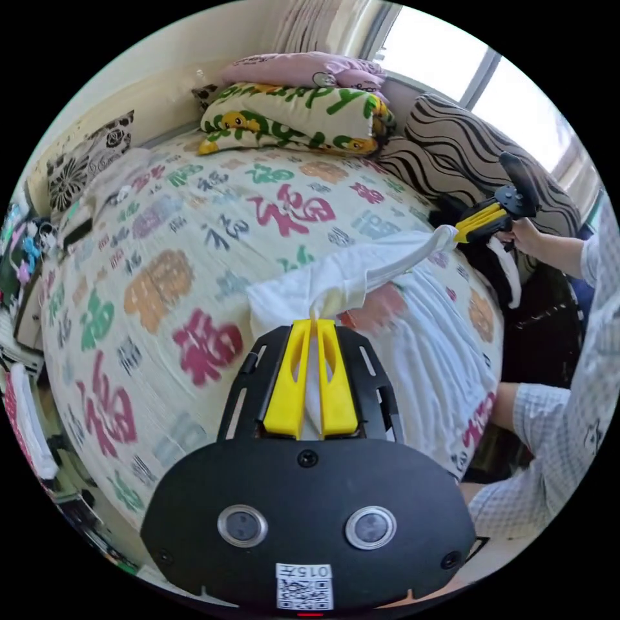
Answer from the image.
Between the surface at column 203, row 401 and the surface at column 443, row 304, the one closer to the camera is the surface at column 203, row 401.
Measured point to point, the surface at column 411, row 179 and the surface at column 438, row 402 are 94.0 cm apart.
Along the camera's viewing axis, the surface at column 312, row 252 is 38.4 cm out.
The surface at column 438, row 402 lies at roughly 31.0 cm from the camera.
A straight line from the surface at column 388, row 204 to the surface at column 443, row 304 would be 40.5 cm long.
In this image, the depth of the surface at column 389, row 200 is roughly 56.1 cm.
The surface at column 388, row 204 lies at roughly 54.6 cm from the camera.
As far as I can tell, the surface at column 411, row 179 is 65.1 cm from the camera.
